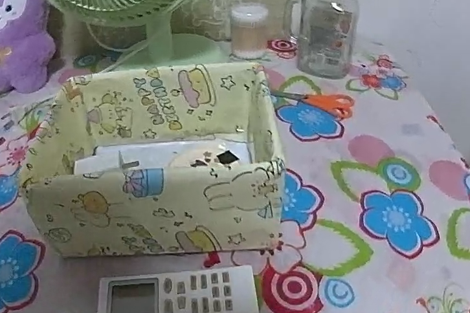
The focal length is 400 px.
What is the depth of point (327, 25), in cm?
47.4
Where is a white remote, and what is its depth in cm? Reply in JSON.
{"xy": [180, 300], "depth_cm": 29.0}
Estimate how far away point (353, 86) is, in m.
0.522
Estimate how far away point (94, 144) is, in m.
0.413
